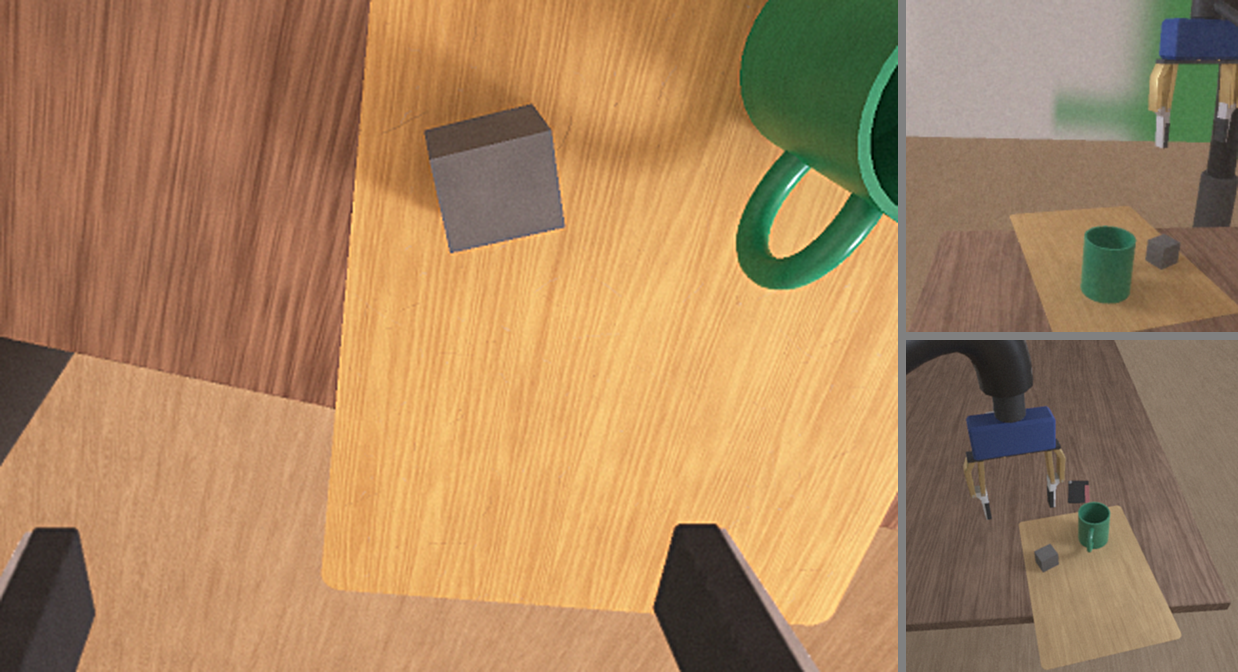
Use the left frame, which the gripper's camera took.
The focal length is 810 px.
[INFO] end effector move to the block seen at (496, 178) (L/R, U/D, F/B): right by 0.042 m / up by 0.021 m / forward by 0.144 m
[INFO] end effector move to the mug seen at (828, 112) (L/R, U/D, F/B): right by 0.124 m / up by 0.047 m / forward by 0.116 m
